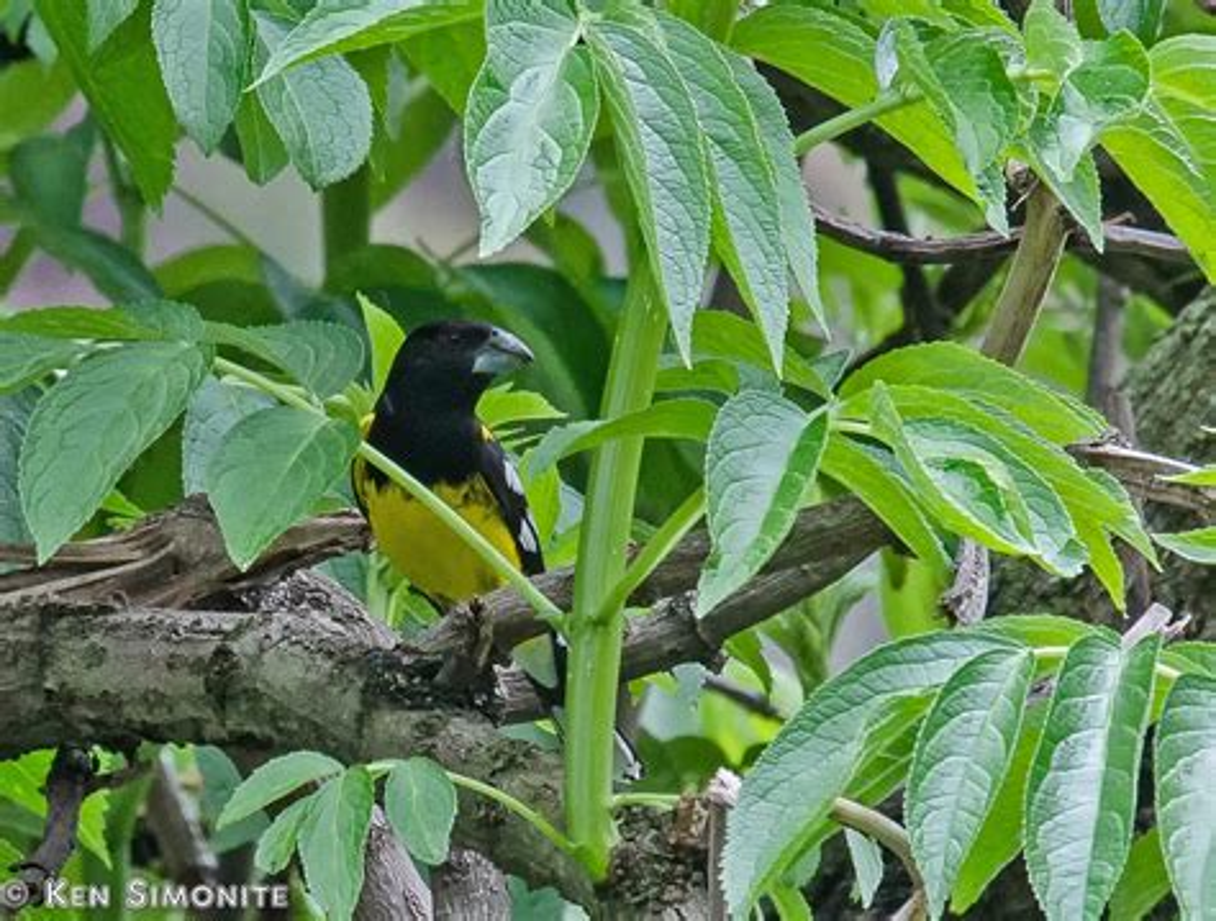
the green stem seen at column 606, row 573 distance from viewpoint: 4ft
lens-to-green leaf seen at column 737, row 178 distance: 4ft
